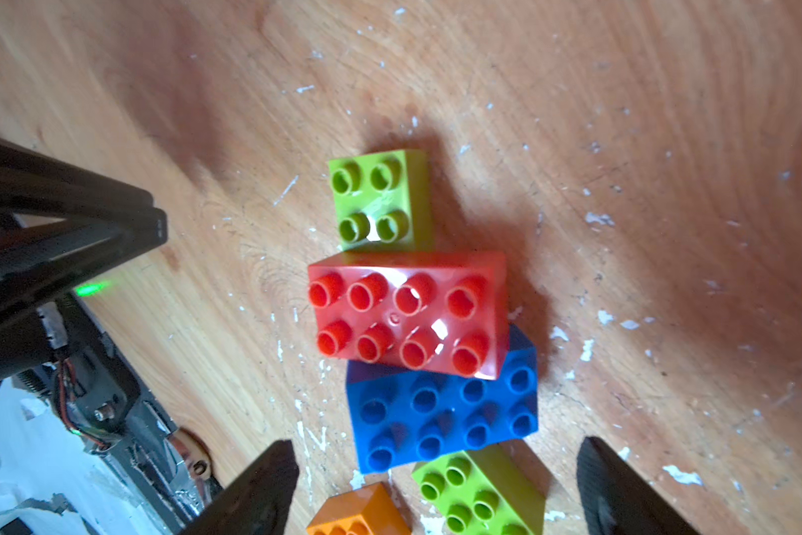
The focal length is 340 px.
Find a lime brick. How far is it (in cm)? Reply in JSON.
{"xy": [379, 183], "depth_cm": 11.5}
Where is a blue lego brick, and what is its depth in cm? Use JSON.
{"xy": [423, 416], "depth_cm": 11.1}
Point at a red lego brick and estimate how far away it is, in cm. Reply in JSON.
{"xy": [406, 309], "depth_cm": 9.8}
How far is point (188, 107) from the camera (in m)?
0.17
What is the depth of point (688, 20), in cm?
9.2
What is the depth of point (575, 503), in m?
0.14
